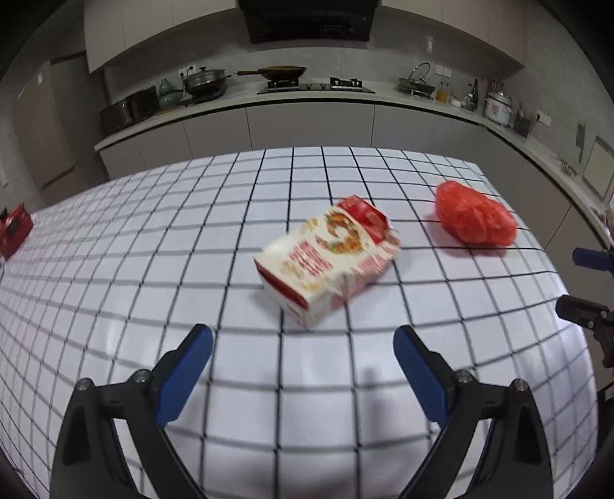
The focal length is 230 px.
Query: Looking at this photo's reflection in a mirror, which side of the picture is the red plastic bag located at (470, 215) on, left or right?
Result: Left.
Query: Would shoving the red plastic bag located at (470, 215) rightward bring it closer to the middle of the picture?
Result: No.
